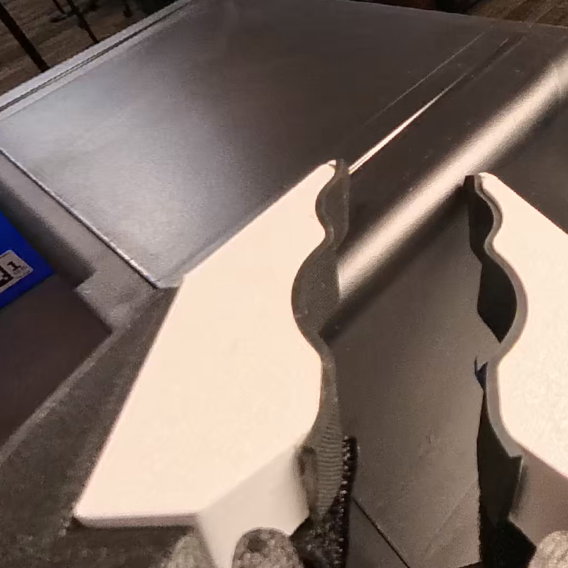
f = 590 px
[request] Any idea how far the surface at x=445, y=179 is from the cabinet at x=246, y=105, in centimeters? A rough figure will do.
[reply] approximately 10 cm
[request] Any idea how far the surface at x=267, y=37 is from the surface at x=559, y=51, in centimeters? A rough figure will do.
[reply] approximately 13 cm
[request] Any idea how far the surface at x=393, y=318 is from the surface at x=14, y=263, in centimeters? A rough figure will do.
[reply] approximately 52 cm
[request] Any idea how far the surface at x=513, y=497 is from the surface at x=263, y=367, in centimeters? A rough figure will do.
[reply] approximately 4 cm
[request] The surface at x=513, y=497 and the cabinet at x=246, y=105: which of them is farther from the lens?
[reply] the cabinet at x=246, y=105
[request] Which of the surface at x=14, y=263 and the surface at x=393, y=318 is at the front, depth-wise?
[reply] the surface at x=393, y=318
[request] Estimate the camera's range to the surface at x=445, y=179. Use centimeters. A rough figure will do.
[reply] approximately 15 cm
